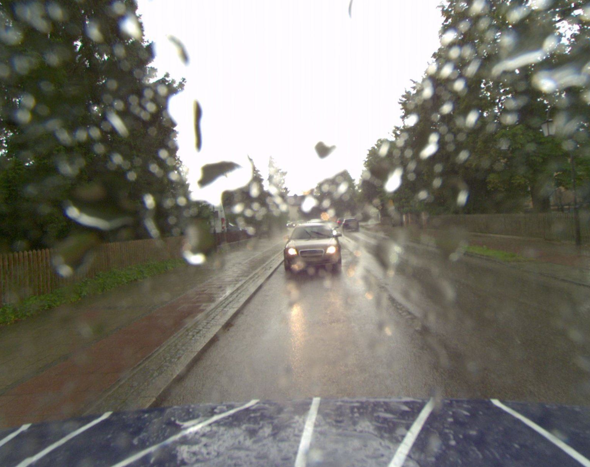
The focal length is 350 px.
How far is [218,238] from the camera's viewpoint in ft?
59.0

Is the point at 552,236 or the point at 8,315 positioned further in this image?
the point at 552,236

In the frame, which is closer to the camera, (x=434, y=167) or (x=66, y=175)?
(x=66, y=175)

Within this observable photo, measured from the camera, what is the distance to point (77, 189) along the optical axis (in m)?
8.19

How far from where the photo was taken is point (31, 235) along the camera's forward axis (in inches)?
457

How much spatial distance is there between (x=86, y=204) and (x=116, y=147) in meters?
1.84

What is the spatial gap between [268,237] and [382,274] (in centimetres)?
2448

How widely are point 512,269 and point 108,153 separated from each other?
11799 mm

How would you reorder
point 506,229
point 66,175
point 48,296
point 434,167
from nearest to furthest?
1. point 48,296
2. point 66,175
3. point 506,229
4. point 434,167

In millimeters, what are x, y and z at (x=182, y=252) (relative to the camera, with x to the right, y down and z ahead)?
(-4092, 694, 13228)

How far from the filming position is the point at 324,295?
758cm

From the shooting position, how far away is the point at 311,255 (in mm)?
9880

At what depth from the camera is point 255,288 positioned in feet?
27.6

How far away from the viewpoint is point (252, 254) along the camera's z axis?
17188 millimetres

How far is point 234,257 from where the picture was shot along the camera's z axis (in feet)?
53.5

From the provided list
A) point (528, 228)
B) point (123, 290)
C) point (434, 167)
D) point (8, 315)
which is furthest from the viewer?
point (434, 167)

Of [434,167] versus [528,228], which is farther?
[434,167]

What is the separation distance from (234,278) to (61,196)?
14.6 feet

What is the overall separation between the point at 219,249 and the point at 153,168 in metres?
8.91

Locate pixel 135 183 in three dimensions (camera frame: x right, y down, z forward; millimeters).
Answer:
(-4096, -1314, 9293)

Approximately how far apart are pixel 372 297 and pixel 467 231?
1492cm

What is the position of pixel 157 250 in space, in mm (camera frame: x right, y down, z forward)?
(-4245, 524, 11161)

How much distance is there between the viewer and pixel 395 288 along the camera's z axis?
7.89 m
